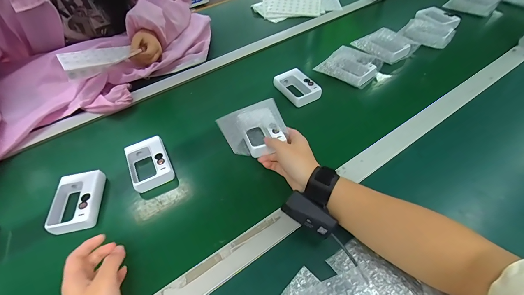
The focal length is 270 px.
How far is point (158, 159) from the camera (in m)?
0.459
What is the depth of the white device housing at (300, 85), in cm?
58.6
